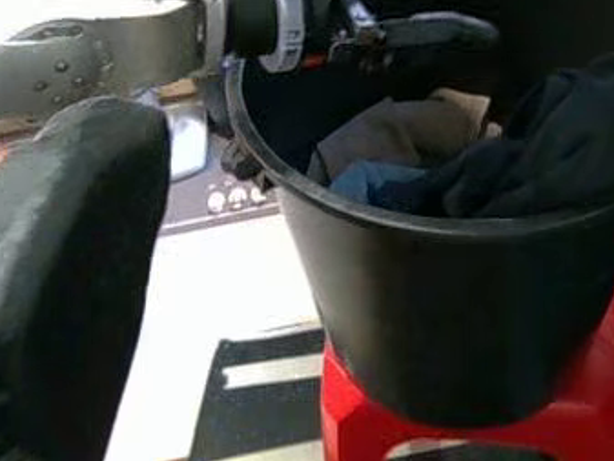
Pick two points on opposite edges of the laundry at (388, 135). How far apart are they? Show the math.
Real span ≈ 13.2 cm
Edges: (317, 147), (482, 121)
Span in pixels = √((482 − 317)² + (147 − 121)²) = 167 px
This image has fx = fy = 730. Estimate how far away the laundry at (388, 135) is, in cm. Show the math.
Depth = focal length × real span ÷ span in pixels = 730 × 13.2 ÷ 167 = 57.7 cm
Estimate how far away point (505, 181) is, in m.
0.406
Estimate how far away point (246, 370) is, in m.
0.980
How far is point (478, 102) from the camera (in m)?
0.583
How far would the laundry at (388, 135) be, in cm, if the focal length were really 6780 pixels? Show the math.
Depth = focal length × real span ÷ span in pixels = 6780 × 13.2 ÷ 167 = 535.9 cm
